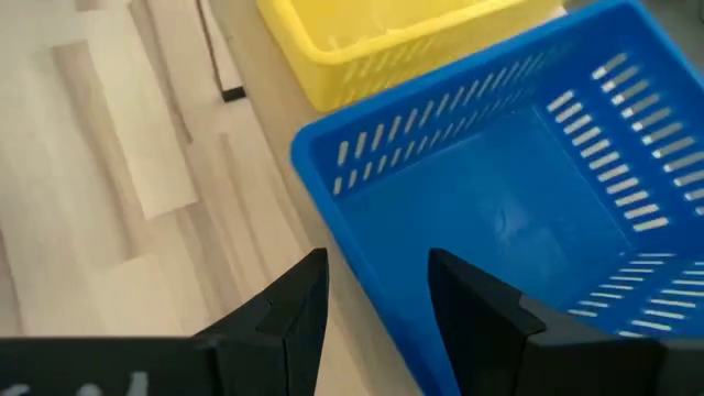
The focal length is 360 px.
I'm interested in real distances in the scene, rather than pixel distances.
distance the spot at pixel (224, 63) and the spot at pixel (523, 332)

about 339 millimeters

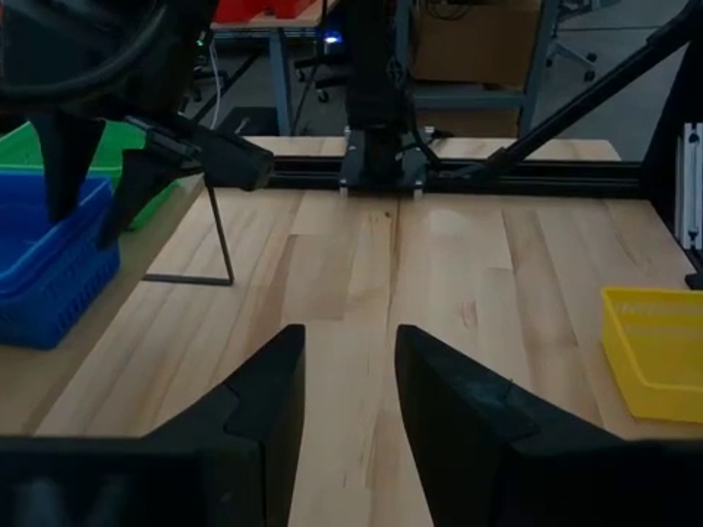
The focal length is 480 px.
distance the spot at pixel (363, 485) and the spot at pixel (547, 46)

about 2162 millimeters

